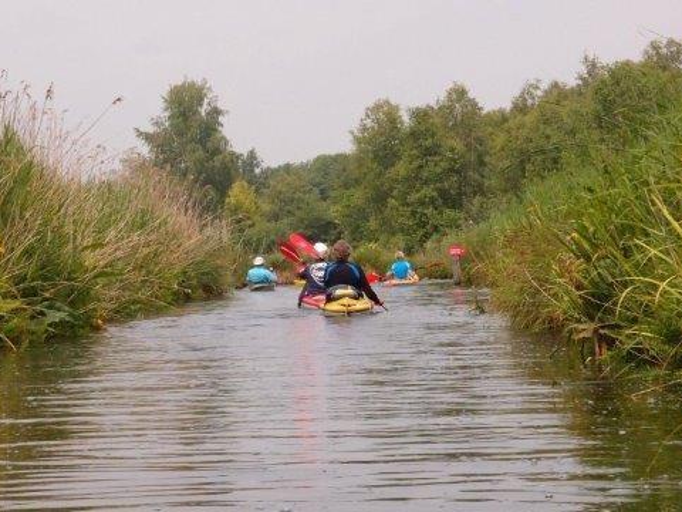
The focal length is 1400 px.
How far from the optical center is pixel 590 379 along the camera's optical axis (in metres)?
10.5

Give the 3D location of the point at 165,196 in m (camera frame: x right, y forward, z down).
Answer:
(-3.81, 30.29, -1.28)

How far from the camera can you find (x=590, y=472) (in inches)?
252

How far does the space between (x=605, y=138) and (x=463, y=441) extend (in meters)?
6.72

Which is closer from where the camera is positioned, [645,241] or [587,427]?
[587,427]

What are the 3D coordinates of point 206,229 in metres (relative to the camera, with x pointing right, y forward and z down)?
(-3.25, 33.84, -0.64)

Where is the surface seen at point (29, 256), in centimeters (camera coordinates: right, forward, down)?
(-353, 1582, 1)

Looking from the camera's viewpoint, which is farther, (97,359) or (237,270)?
(237,270)

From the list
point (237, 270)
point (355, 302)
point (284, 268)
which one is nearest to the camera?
point (355, 302)

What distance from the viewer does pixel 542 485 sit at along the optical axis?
6067 mm

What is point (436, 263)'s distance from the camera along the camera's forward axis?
47.4 meters

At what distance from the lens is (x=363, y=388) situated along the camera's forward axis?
10524mm

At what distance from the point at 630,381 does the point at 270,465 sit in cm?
412

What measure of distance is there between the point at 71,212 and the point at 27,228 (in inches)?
75.7

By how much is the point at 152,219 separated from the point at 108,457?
20098 mm

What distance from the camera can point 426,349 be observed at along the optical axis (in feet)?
47.8

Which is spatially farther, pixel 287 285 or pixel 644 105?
pixel 287 285

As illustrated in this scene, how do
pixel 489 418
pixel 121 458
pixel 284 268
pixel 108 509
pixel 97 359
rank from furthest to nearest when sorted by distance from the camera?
pixel 284 268 → pixel 97 359 → pixel 489 418 → pixel 121 458 → pixel 108 509

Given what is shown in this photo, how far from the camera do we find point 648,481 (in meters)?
6.13

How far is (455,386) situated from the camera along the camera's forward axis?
10556 mm

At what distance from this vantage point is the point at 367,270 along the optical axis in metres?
52.6

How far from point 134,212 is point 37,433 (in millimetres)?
17017

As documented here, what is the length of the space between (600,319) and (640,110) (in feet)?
5.61
